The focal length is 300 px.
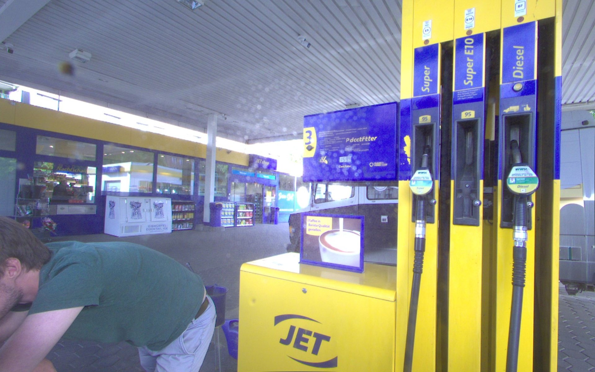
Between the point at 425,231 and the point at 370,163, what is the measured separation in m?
3.93

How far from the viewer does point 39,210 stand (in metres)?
7.63

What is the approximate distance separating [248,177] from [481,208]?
48.3 feet

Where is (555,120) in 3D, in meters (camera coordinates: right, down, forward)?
(0.98, -0.26, 1.16)

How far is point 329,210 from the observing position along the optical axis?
595 centimetres

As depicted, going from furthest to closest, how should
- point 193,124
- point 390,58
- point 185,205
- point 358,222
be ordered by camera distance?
1. point 193,124
2. point 185,205
3. point 358,222
4. point 390,58

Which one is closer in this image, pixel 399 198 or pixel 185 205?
pixel 399 198

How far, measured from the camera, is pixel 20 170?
320 inches

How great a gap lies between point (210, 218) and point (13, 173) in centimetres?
604

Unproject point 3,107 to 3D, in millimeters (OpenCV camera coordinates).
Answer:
(-7496, -2063, 7744)

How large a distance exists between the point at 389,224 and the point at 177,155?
9514 millimetres

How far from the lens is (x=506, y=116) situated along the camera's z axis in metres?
1.20

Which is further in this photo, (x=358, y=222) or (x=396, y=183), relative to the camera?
(x=358, y=222)

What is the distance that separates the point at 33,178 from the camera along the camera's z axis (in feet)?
25.6

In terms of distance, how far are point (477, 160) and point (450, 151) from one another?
24cm

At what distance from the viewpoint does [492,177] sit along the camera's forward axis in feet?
4.00

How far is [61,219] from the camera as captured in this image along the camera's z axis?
8888 millimetres

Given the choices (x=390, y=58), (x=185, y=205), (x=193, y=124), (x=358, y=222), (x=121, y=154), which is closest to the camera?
(x=390, y=58)

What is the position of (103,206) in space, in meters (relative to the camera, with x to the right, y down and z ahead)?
(-6.28, 0.46, 9.84)

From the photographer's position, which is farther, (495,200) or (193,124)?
(193,124)

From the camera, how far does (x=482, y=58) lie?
3.53ft

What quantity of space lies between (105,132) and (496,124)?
36.8ft

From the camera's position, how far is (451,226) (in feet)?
15.6
